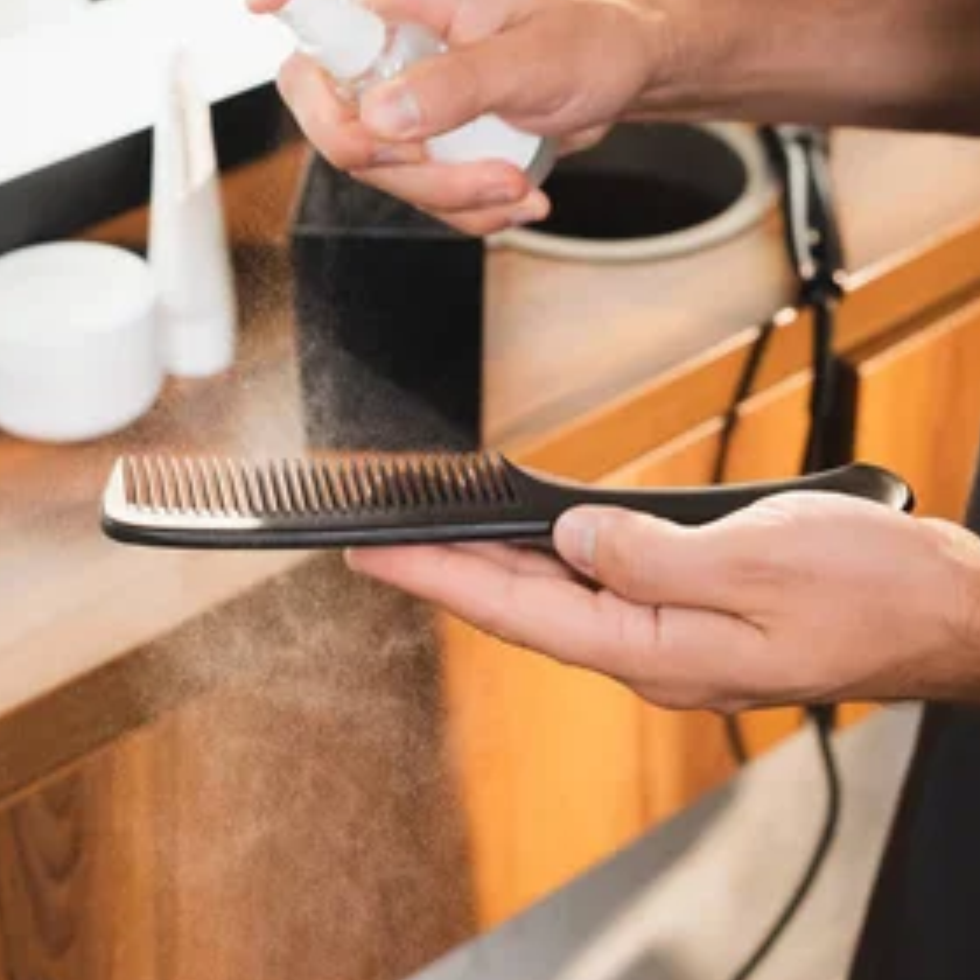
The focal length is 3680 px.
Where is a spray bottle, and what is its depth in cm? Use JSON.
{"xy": [390, 61], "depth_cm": 113.4}
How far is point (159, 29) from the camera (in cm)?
130.0
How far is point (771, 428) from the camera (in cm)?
134.2
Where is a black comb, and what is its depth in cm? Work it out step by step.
Location: (404, 498)
Edge pixels: (103, 505), (908, 491)
Size in the image = √((908 - 103)² + (505 - 491)²) = 805 px
Physical size ≈ 22.6 cm
Distance from the camera = focal length · physical size / size in the image = 3680 · 22.6 / 805 = 103.3 cm
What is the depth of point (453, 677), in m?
1.240
